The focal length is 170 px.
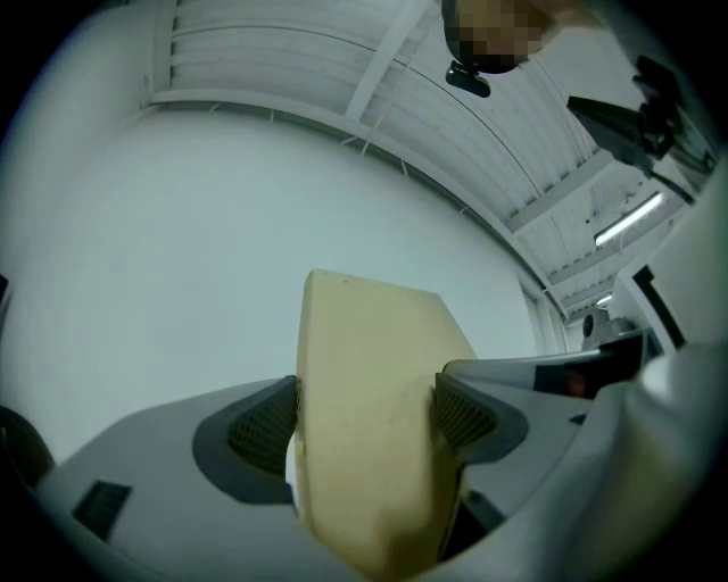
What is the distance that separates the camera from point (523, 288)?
2.065 metres

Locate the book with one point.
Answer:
[370, 431]

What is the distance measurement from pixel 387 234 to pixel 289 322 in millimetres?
670

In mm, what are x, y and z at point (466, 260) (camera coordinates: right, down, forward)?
(772, -252, 1178)

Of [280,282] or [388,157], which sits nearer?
[280,282]

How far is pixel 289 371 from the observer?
47.2 centimetres

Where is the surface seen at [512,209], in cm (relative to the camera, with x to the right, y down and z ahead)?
(156.7, -89.8, 138.9)

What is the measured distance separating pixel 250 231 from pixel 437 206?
137.9 centimetres

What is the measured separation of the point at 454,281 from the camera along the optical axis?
1003 mm

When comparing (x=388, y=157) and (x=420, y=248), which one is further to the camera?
(x=388, y=157)

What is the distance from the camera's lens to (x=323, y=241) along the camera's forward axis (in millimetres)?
718

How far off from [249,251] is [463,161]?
1652 mm

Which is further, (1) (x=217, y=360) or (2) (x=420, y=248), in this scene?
(2) (x=420, y=248)

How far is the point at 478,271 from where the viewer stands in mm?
1202

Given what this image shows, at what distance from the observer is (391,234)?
3.037 feet

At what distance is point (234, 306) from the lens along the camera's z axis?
1.562 ft

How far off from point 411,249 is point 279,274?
699mm

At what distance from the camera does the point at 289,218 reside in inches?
27.22
